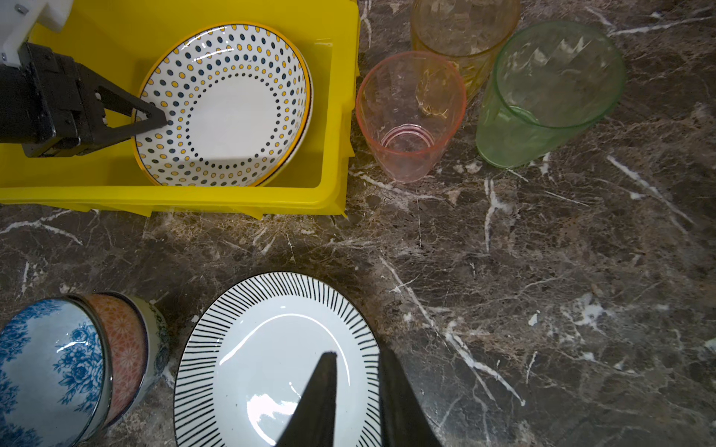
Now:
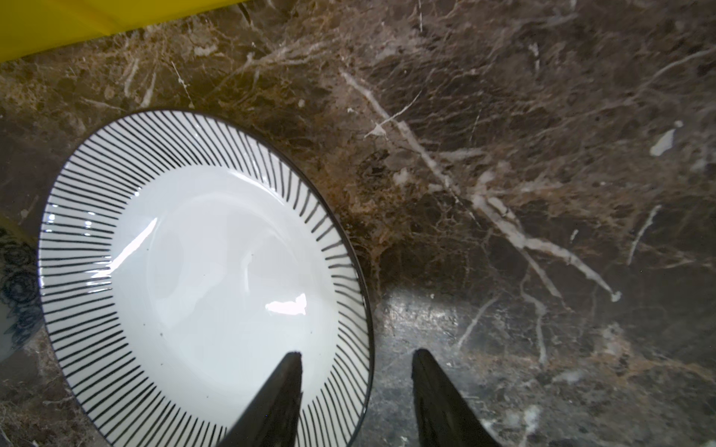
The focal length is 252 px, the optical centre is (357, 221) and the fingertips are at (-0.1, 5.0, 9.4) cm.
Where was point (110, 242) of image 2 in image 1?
[225, 334]
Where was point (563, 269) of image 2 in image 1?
[494, 383]
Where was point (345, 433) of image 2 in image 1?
out of view
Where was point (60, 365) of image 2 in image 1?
[175, 418]
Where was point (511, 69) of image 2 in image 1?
[462, 272]
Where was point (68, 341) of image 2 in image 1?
[182, 402]
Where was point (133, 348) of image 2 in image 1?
[216, 414]
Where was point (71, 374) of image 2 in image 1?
[178, 428]
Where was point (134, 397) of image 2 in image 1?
out of view
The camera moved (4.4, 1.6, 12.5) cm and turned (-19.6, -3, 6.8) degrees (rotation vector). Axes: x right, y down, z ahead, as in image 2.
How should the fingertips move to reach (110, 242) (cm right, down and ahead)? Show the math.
Match in image 1: (225, 334)
Lens distortion: small
With the camera's turn undone = (225, 334) rotated by (19.6, 3, -6.8) degrees = (260, 252)
Parallax in x = 260 − 110 = 150 px
Pixels from centre = 260 − 357 = -97 px
Depth = (focal length × move right − pixels from centre × move ahead) / parallax = (252 × 4.4 − (-97) × 12.5) / 150 = (1108.8 − (-1212.5)) / 150 = 2321.3 / 150 = 15.5 cm
Right of the camera = (x − centre x) × depth / focal length = (110 − 357) × 15.5 / 252 = -15.2 cm
Down from the camera = (y − centre y) × depth / focal length = (242 − 221) × 15.5 / 252 = 1.3 cm
From the fingertips = (right, down, depth) − fingertips = (-15.2, 1.3, 15.5) − (-0.1, 5.0, 9.4) = (-15.1, -3.7, 6.1) cm
Between the fingers? no
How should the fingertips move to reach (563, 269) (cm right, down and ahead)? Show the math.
Match in image 1: (494, 383)
Lens distortion: small
With the camera's turn undone = (494, 383) rotated by (19.6, 3, -6.8) degrees = (504, 267)
Parallax in x = 504 − 563 = -59 px
Pixels from centre = 504 − 357 = 147 px
Depth = (focal length × move right − pixels from centre × move ahead) / parallax = (252 × 4.4 − 147 × 12.5) / (-59) = (1108.8 − 1837.5) / (-59) = -728.7 / (-59) = 12.4 cm
Right of the camera = (x − centre x) × depth / focal length = (563 − 357) × 12.4 / 252 = 10.1 cm
Down from the camera = (y − centre y) × depth / focal length = (269 − 221) × 12.4 / 252 = 2.4 cm
From the fingertips = (right, down, depth) − fingertips = (10.1, 2.4, 12.4) − (-0.1, 5.0, 9.4) = (10.2, -2.6, 3.0) cm
Between the fingers? no
